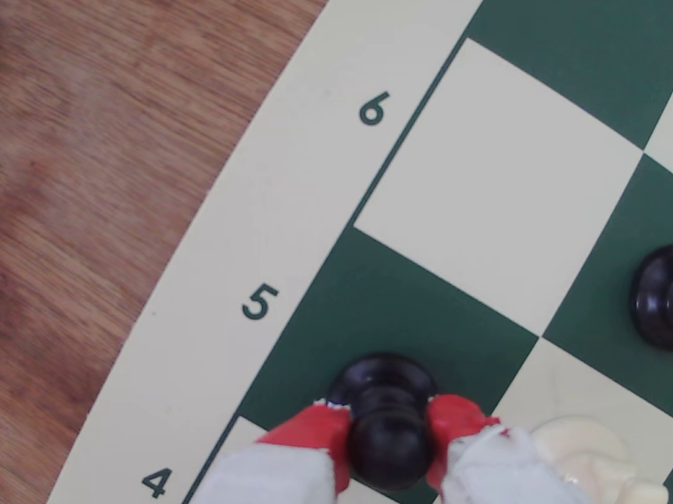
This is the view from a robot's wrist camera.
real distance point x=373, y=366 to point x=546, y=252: 3 centimetres
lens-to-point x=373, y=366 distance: 12 centimetres
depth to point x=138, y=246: 13 centimetres
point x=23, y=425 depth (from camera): 13 centimetres
